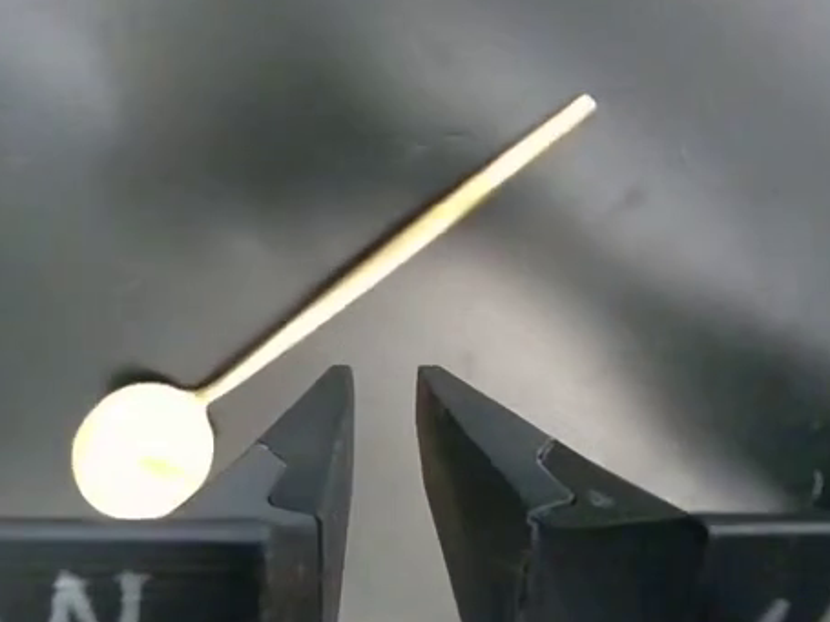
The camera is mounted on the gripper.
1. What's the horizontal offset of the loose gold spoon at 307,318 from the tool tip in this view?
22 mm left
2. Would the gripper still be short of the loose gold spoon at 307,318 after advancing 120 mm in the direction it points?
no
